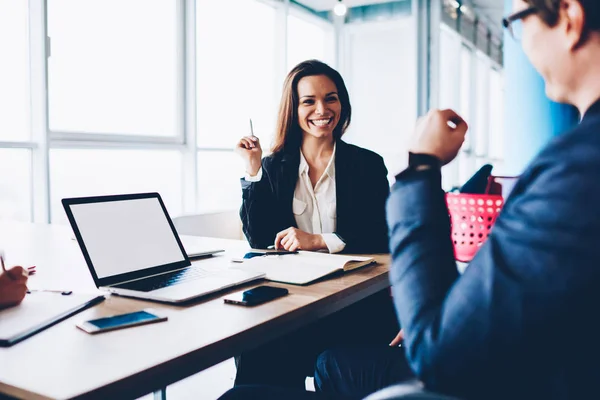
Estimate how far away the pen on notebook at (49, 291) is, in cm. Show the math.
Edge pixels: (27, 291), (72, 293)
Real size across the line of sight ≈ 9.5 cm
Apparent size = √((72 − 27)² + (293 − 291)²) = 45 px
Focal length ≈ 540 px
Distance = focal length × real size ÷ apparent size = 540 × 9.5 ÷ 45 = 114.0 cm
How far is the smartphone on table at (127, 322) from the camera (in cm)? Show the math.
Edge pixels: (79, 329), (160, 315)
Real size across the line of sight ≈ 13.5 cm
Apparent size = √((160 − 79)² + (329 − 315)²) = 82 px
Distance = focal length × real size ÷ apparent size = 540 × 13.5 ÷ 82 = 88.9 cm
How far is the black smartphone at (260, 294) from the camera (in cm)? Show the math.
Edge pixels: (227, 304), (283, 288)
Real size across the line of sight ≈ 11.4 cm
Apparent size = √((283 − 227)² + (304 − 288)²) = 58 px
Distance = focal length × real size ÷ apparent size = 540 × 11.4 ÷ 58 = 106.1 cm
